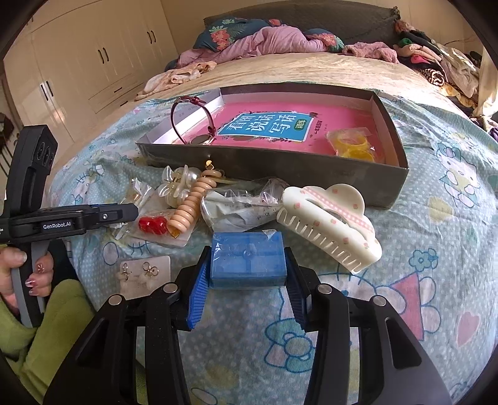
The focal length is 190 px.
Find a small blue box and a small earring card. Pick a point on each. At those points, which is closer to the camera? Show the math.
Small blue box: pixel (244, 259), depth: about 10.0 cm
Small earring card: pixel (140, 283), depth: about 12.3 cm
Depths: 10.0 < 12.3
Closer: small blue box
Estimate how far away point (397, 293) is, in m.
0.087
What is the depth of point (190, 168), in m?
0.181
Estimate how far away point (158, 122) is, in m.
0.348
